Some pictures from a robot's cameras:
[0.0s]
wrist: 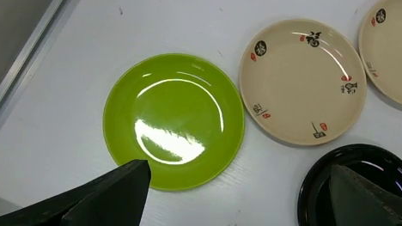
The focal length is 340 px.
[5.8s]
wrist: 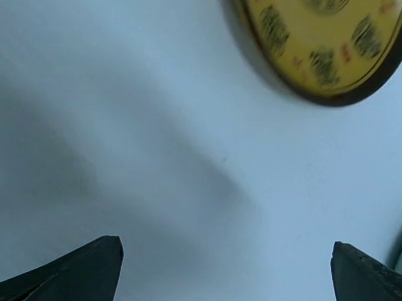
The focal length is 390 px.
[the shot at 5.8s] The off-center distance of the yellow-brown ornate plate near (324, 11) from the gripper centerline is 4.9 centimetres right.
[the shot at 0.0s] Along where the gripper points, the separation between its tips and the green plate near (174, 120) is 16.6 centimetres.
